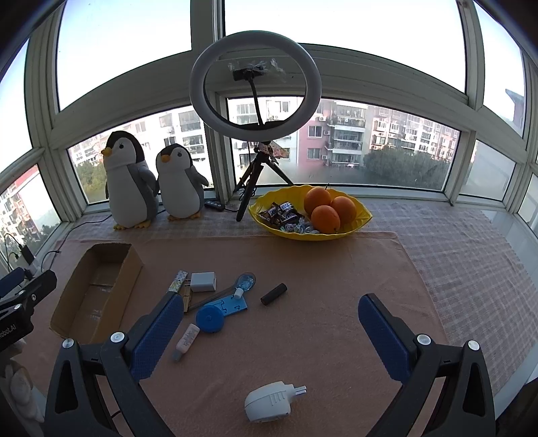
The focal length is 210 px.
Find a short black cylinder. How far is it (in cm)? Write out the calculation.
Pixel: (273, 293)
Endpoints: (262, 303), (286, 285)
Size in the image = √((286 - 262)² + (303 - 285)²) = 30 px
Real size ≈ 5.5 cm
Depth = focal length × real size / size in the image = 210 × 5.5 / 30 = 38.5 cm
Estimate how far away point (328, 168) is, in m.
0.62
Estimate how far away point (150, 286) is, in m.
0.39
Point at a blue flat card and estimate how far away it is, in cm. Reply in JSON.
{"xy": [232, 303], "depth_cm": 35.6}
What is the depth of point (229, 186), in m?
0.61
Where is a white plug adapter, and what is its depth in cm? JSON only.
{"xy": [269, 401], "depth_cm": 19.2}
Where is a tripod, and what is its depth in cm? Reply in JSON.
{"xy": [254, 84], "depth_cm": 38.6}
